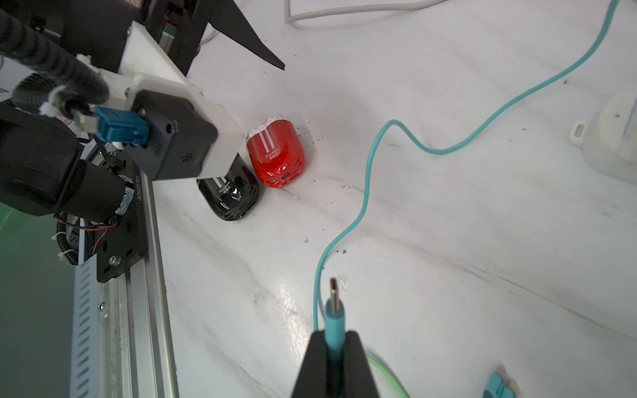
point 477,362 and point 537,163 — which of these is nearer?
point 477,362

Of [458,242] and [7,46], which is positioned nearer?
[7,46]

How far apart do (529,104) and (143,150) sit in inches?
11.14

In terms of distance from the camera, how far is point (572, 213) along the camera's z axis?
191 mm

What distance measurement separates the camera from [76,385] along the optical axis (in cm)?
32.4

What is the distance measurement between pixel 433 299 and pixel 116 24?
260mm

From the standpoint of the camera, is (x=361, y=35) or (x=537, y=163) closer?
(x=537, y=163)

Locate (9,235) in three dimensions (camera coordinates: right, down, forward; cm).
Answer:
(-52.1, 5.8, 51.3)

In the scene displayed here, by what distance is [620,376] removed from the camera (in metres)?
0.155

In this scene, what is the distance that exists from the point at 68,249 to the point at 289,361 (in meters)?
0.380

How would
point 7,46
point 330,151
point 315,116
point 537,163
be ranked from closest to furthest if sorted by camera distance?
point 7,46, point 537,163, point 330,151, point 315,116

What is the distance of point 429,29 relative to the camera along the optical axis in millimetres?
303

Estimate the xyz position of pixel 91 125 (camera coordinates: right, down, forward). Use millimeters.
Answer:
(-98, -30, 127)

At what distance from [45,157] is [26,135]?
0.023 meters

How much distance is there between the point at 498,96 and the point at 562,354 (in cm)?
19.0

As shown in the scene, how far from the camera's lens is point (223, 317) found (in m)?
0.280

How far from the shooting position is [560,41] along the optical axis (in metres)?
0.237

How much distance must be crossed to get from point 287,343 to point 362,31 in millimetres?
335

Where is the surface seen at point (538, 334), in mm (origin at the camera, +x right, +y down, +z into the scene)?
(141, 81, 176)

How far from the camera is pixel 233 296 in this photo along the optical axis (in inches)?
11.16

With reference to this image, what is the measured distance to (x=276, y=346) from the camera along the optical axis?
0.811 ft

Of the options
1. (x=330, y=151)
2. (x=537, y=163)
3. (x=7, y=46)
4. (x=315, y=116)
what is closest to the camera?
(x=7, y=46)

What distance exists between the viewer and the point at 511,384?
17.4 centimetres
